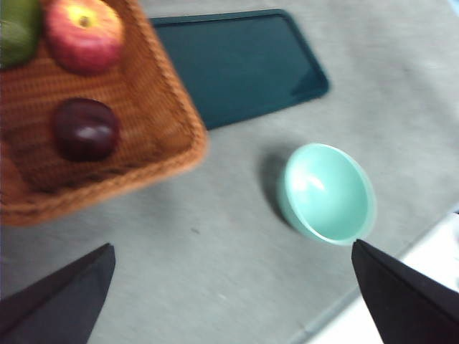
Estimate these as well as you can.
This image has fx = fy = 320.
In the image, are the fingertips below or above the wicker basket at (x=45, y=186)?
Below
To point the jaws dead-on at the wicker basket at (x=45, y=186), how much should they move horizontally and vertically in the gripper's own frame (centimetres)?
left 17.6, down 4.7
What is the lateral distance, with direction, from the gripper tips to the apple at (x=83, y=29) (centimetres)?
left 14.1
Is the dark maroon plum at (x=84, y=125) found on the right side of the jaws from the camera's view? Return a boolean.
False
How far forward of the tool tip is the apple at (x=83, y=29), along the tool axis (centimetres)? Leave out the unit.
22.5
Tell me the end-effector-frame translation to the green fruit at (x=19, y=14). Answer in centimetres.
left 19.6, up 10.2, forward 22.0
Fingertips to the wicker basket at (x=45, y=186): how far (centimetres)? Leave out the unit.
25.2
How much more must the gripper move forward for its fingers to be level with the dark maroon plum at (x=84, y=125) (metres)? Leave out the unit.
0.171
